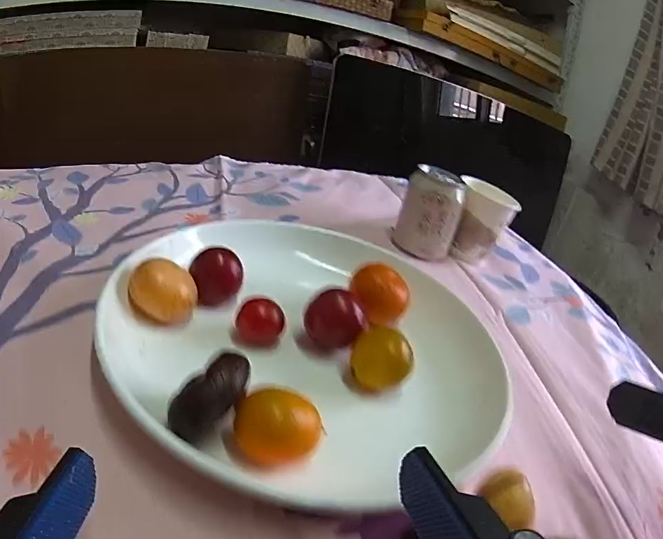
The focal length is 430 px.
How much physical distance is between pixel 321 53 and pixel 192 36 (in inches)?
15.53

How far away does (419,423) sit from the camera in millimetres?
238

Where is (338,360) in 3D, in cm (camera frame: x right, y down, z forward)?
(0.5, 5.7, 27.0)

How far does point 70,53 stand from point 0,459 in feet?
3.404

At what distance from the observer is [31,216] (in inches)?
13.14

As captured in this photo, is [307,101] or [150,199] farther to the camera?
[307,101]

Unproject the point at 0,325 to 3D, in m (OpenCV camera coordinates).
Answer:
(-0.210, 0.029, 0.215)

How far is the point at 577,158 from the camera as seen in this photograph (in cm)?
146.8

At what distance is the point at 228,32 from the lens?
1.093m

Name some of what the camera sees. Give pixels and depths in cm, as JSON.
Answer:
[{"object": "dark fruit", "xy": [211, 397], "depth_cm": 17.0}, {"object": "white plate", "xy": [456, 383], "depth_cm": 27.0}, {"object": "paper cup", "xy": [488, 219], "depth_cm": 45.1}, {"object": "drink can", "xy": [428, 222], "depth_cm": 44.1}]

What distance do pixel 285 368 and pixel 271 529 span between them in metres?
0.103

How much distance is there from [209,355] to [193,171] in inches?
12.59

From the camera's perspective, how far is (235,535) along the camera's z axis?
15.5 cm

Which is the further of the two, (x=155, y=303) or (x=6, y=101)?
(x=6, y=101)

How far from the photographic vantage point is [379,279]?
0.299 m

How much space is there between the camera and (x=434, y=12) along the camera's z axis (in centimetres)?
110.3

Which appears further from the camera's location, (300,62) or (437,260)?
(300,62)

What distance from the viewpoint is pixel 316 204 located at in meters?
0.504
